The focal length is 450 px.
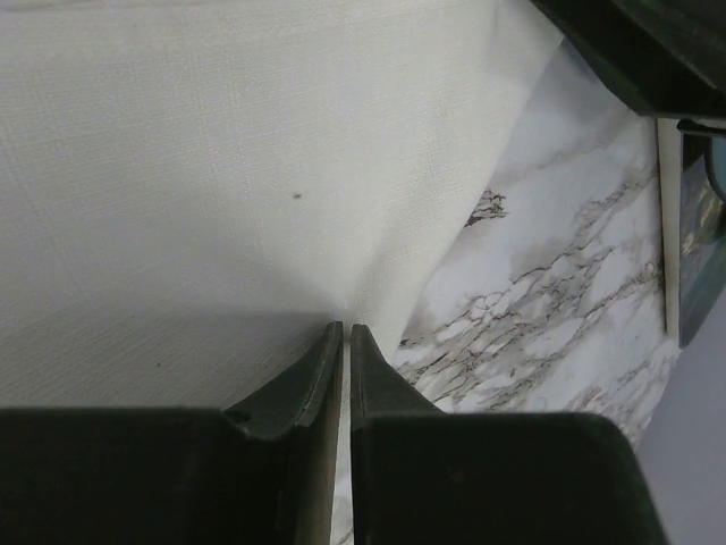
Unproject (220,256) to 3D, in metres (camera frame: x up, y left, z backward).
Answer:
(0.006, 0.040, -0.121)

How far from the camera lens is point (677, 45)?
13.3cm

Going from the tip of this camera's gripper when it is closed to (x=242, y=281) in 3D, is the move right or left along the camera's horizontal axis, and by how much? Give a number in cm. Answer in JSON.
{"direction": "left", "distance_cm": 2.9}

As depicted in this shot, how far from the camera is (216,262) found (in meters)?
0.121

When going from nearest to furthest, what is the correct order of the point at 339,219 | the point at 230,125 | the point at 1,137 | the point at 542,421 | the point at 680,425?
the point at 542,421, the point at 1,137, the point at 230,125, the point at 339,219, the point at 680,425

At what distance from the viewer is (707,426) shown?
0.624m

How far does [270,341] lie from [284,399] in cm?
6.0

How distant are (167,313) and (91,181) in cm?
3.8

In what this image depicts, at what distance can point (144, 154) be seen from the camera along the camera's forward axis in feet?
0.332

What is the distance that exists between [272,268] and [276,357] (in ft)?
0.104

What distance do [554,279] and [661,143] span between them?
12.1cm

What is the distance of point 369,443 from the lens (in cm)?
3.2

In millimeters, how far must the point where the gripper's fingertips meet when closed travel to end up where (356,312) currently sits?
17

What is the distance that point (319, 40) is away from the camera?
0.119 metres

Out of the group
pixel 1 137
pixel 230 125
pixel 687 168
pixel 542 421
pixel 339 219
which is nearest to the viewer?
pixel 542 421

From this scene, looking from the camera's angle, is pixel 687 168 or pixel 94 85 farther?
pixel 687 168

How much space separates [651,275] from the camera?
1.303ft

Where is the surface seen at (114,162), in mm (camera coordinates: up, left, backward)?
(26, 56, -98)

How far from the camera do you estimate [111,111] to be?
9.5 centimetres

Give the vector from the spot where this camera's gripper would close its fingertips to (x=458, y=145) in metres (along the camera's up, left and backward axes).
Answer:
(0.069, -0.042, -0.021)

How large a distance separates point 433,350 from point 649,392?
516mm

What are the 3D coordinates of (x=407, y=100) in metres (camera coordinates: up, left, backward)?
(0.058, -0.014, -0.145)

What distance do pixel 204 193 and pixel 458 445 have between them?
0.100 m

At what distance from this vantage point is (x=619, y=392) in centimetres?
48.3

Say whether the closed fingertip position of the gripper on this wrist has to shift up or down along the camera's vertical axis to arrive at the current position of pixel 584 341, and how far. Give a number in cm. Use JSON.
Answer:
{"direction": "down", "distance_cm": 3.1}

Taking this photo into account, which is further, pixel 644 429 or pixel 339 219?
pixel 644 429

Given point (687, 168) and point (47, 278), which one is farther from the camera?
point (687, 168)
